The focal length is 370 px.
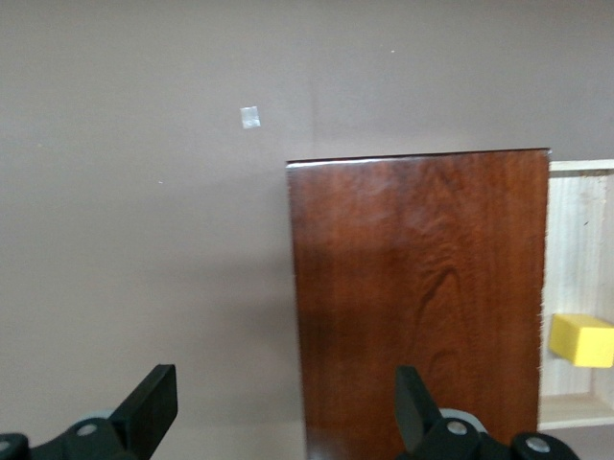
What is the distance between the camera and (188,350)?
1.970ft

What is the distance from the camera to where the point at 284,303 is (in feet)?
1.944

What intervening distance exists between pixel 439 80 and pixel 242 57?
0.292 meters

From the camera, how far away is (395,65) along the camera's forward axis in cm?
54.3

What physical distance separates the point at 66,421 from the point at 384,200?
25.20 inches

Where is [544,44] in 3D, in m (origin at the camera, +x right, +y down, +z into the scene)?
(0.346, -0.280, 0.544)

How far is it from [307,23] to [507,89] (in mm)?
313

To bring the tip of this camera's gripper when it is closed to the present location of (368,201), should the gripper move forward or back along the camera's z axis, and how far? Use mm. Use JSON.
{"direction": "forward", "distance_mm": 196}

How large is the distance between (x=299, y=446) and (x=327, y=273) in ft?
1.365

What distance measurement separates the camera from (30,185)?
0.556 metres

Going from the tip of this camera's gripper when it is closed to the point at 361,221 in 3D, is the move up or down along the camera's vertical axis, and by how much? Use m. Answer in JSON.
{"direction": "up", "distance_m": 0.074}

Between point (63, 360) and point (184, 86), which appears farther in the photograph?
point (63, 360)

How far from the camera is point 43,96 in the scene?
537mm

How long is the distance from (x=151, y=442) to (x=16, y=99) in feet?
2.014

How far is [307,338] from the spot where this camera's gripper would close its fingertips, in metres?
0.221

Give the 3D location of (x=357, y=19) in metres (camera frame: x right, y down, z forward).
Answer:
(0.068, -0.310, 0.533)

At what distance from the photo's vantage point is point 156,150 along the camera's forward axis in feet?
1.815

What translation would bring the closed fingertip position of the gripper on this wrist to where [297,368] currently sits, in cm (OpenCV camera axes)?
(-1.0, 15.8, 44.5)

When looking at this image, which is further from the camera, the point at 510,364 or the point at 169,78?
the point at 169,78

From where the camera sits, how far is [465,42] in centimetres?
54.1

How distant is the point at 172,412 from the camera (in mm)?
145

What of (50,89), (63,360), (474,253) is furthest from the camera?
(63,360)

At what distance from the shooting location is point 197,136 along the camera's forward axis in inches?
21.72

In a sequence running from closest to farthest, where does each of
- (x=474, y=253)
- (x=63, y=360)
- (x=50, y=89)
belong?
(x=474, y=253)
(x=50, y=89)
(x=63, y=360)

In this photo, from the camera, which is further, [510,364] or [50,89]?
[50,89]

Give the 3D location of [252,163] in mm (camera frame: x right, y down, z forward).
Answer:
(-86, -107, 559)

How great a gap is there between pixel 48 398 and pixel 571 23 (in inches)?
39.37
